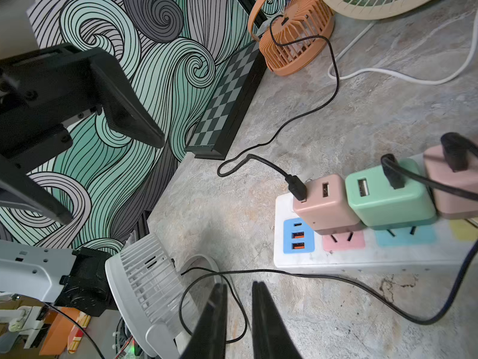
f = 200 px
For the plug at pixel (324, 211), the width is 0.037 m.
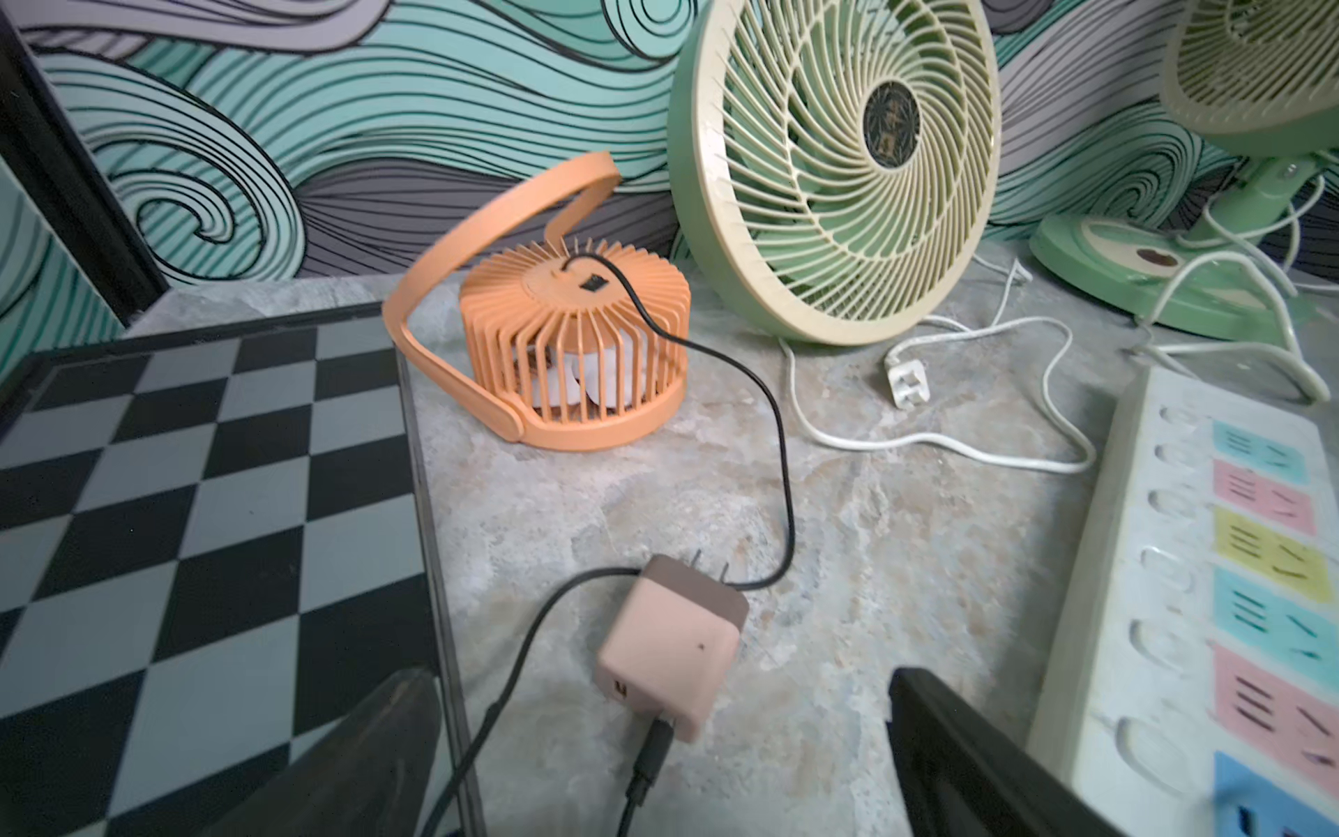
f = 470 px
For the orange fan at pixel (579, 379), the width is 0.138 m.
